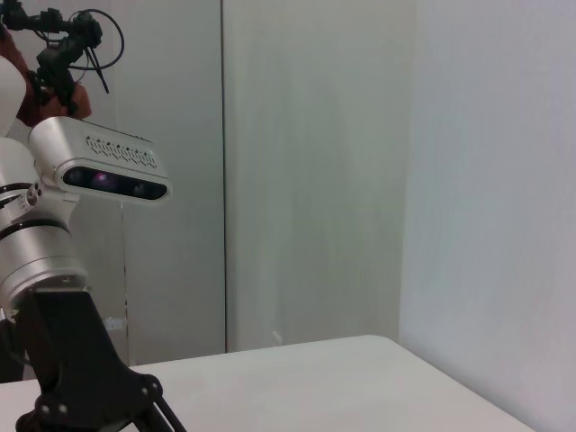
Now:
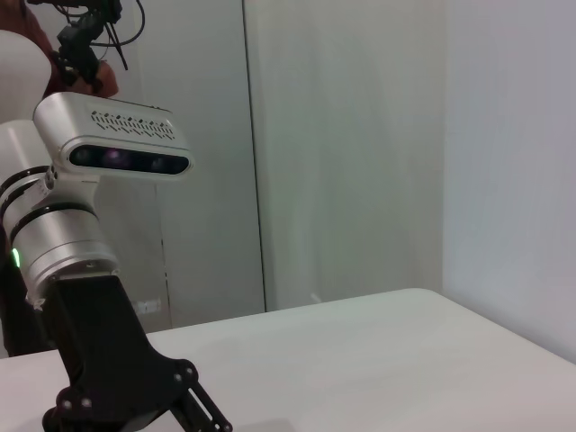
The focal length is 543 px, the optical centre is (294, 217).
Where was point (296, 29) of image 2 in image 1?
[274, 72]
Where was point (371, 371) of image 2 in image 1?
[322, 417]
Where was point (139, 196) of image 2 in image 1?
[105, 222]
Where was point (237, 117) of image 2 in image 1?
[211, 150]
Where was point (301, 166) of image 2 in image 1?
[270, 203]
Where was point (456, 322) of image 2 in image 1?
[408, 372]
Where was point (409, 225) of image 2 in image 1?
[370, 270]
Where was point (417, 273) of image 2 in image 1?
[376, 317]
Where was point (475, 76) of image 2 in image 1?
[437, 139]
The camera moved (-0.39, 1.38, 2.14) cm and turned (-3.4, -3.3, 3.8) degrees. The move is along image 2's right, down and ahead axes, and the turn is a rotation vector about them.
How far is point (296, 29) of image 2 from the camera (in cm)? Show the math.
Match in image 1: (274, 72)
Lens distortion: small
Corrected for the turn = (274, 72) rotated by (3.4, 3.3, -3.8) degrees = (294, 38)
Parallax in y = 38 − 29 = 9 px, too small to triangulate
Depth ≈ 142.5 cm
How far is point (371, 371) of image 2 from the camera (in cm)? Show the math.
Match in image 1: (322, 417)
Lens distortion: small
Corrected for the turn = (322, 417) rotated by (3.4, 3.3, -3.8) degrees = (365, 379)
Parallax in y = 379 − 371 = 8 px, too small to triangulate
Depth ≈ 54.7 cm
